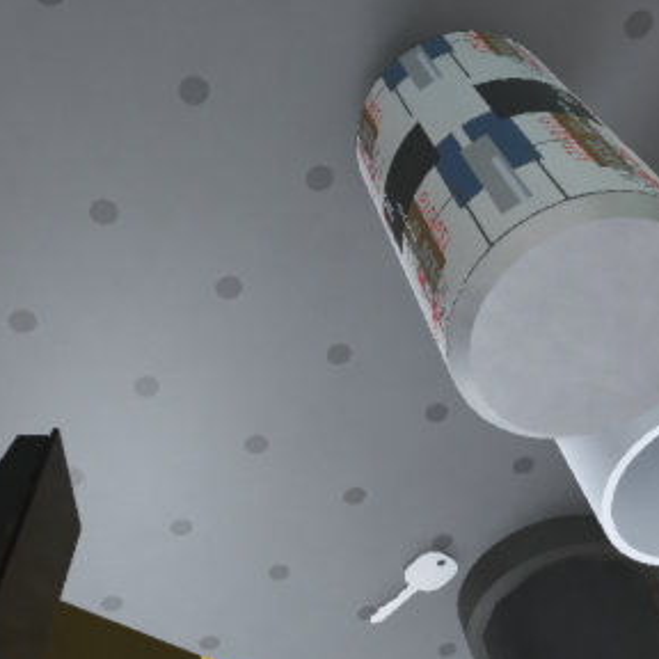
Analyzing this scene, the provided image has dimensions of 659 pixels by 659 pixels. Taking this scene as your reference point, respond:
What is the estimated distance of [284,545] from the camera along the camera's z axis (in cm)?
41.8

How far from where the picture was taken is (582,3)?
12.36 inches

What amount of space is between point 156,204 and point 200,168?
0.74 inches

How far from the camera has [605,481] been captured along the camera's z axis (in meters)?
0.298

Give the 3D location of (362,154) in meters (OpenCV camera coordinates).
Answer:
(0.010, -0.053, 0.312)

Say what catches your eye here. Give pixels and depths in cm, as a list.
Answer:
- can [536,241]: 21.4 cm
- key [419,577]: 43.6 cm

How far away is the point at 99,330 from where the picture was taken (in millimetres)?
349

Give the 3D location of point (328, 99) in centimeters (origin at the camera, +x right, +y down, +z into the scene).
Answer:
(0.0, -7.1, 31.8)

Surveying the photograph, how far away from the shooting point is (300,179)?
0.331 meters

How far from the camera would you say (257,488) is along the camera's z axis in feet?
1.308

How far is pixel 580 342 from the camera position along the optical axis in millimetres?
229

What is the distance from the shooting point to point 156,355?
14.10 inches
